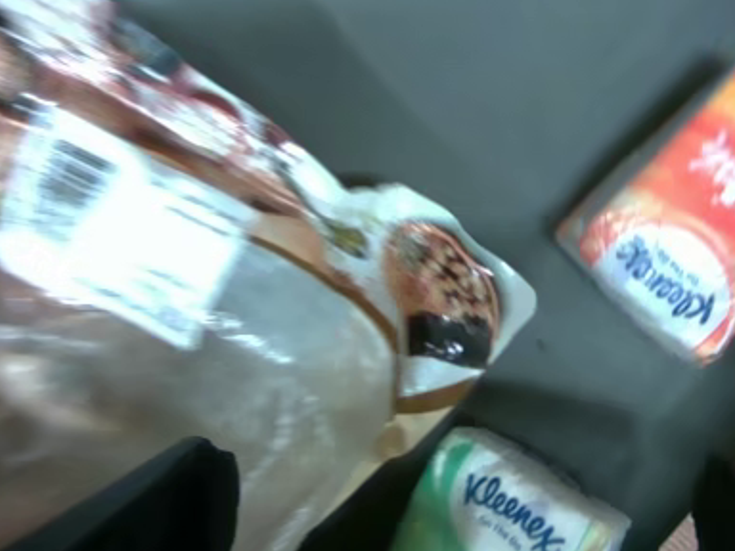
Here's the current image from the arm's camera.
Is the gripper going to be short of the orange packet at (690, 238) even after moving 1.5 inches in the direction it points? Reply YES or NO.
YES
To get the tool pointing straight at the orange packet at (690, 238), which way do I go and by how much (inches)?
2.4 to the right, 0.1 up
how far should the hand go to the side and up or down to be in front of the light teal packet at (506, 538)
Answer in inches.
0.5 to the right, 2.5 down
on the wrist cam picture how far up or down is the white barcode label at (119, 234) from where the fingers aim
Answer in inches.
0.6 up
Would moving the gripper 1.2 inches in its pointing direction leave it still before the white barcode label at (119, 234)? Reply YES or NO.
YES
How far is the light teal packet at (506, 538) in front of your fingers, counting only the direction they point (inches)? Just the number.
1.6
